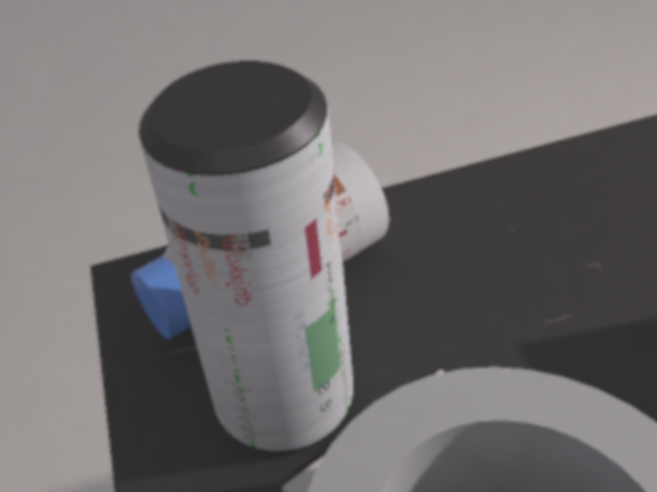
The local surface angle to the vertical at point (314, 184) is 0°.
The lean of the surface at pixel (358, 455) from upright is 90°.
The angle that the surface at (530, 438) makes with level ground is 90°.
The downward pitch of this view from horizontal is 43°.
